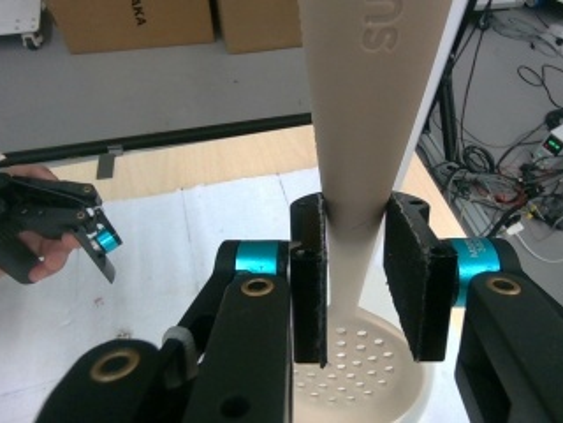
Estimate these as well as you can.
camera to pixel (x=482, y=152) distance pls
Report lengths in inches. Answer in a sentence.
Pixel (x=482, y=152) has a depth from the camera of 54.9 inches.
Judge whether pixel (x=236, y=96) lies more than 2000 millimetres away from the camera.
no
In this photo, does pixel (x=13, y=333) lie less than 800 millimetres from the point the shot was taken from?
yes
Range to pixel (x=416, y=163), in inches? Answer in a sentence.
Pixel (x=416, y=163) lies at roughly 22.4 inches from the camera.
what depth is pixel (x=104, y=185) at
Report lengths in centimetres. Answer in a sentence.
Pixel (x=104, y=185) appears at a camera distance of 53.5 centimetres.
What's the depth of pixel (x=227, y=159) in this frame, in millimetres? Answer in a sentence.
The camera sees pixel (x=227, y=159) at a depth of 563 millimetres.
